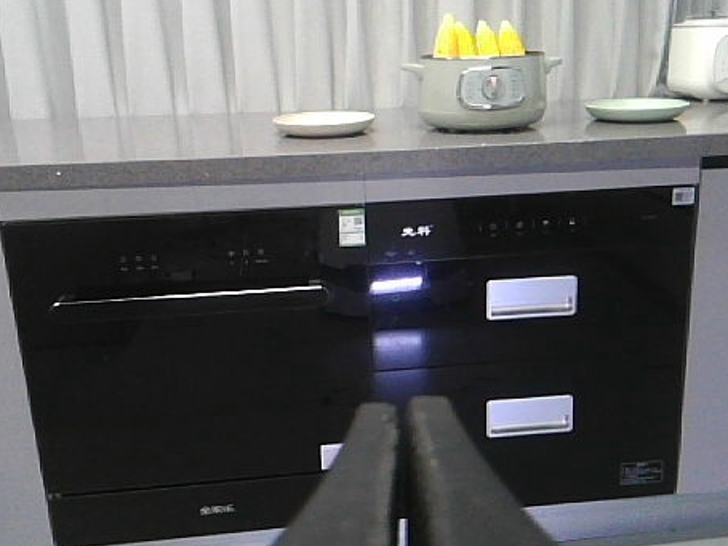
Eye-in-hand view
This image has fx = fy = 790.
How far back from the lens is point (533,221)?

Roughly 137.4cm

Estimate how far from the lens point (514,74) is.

Roughly 138.5cm

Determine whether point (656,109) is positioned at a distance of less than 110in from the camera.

Yes

